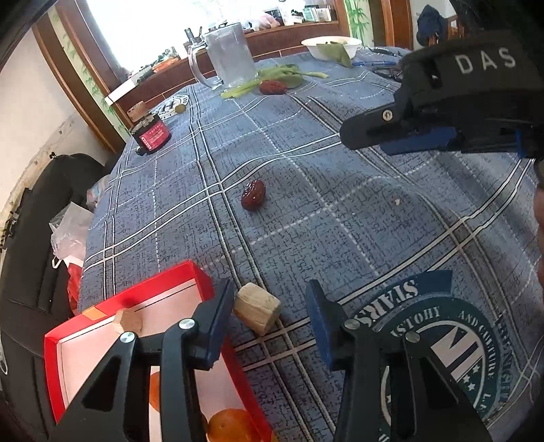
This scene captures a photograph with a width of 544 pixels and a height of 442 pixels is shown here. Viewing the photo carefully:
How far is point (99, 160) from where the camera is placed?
102.4 cm

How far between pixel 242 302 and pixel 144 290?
0.271 feet

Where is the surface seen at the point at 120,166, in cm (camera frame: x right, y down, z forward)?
(-27.4, -11.8, 30.2)

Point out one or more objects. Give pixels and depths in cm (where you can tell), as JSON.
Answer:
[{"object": "table", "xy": [340, 210], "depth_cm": 15.8}, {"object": "orange fruit", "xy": [234, 425]}, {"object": "red box", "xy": [190, 272]}]

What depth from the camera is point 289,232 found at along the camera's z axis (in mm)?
159

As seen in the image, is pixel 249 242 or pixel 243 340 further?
pixel 249 242

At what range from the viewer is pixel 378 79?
255 millimetres

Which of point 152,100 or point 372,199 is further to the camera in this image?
point 152,100

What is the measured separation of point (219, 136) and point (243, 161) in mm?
89

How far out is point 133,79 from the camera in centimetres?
63.2

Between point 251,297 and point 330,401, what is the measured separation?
82 mm

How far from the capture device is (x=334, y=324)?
3.04 inches

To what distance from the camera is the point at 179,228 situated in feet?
0.626

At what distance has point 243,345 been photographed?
12.1 centimetres

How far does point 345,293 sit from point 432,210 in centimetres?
10.1

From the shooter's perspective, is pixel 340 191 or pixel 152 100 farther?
pixel 152 100

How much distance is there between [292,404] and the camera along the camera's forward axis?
94 mm

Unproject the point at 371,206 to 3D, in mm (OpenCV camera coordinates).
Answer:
(79, -19, 151)
